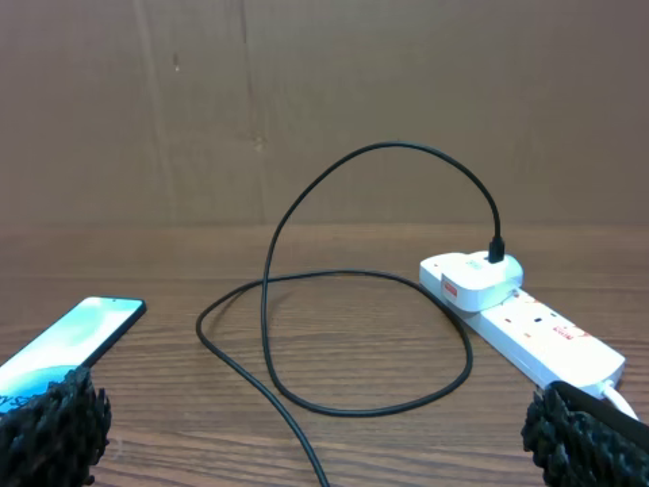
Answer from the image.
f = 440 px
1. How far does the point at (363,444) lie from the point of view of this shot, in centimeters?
29.7
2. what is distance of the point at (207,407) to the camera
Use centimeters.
33.5
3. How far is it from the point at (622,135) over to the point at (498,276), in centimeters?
31.9
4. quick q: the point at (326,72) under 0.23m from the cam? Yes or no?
no
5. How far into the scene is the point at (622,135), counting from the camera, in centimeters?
53.7
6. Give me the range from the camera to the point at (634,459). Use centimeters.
6.7
